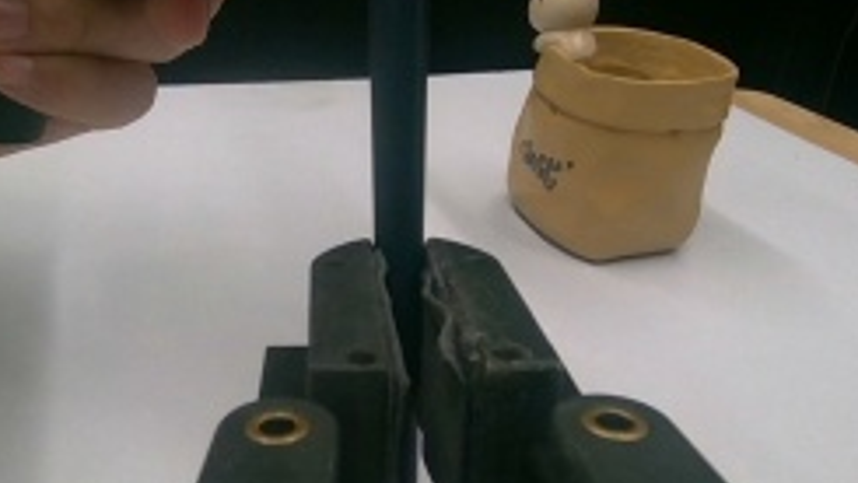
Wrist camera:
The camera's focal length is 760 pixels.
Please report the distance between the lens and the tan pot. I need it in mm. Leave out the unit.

277

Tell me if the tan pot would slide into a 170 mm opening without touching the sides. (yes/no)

yes

